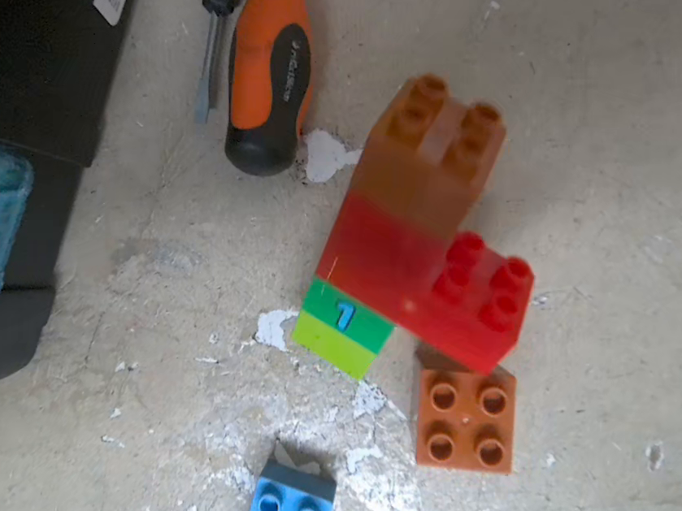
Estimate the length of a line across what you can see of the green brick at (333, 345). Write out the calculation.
Physical size ≈ 3.1 cm
Opposite edges: (296, 323), (369, 367)
Size in pixels = √((369 − 296)² + (367 − 323)²) = 85 px
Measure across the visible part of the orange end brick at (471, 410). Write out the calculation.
Physical size ≈ 3.2 cm
Opposite edges: (418, 408), (514, 413)
Size in pixels = √((514 − 418)² + (413 − 408)²) = 96 px
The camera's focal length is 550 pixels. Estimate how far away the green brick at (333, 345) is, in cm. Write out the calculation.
Distance = focal length × physical size / size in pixels = 550 × 3.1 / 85 = 20.1 cm
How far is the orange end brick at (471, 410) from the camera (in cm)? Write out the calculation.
Distance = focal length × physical size / size in pixels = 550 × 3.2 / 96 = 18.3 cm
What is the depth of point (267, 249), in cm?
23.8
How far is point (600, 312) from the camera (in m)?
0.216
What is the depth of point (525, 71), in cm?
21.9
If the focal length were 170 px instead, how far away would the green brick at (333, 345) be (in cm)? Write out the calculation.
Distance = focal length × physical size / size in pixels = 170 × 3.1 / 85 = 6.2 cm
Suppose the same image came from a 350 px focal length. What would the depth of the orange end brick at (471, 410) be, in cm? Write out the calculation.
Distance = focal length × physical size / size in pixels = 350 × 3.2 / 96 = 11.7 cm
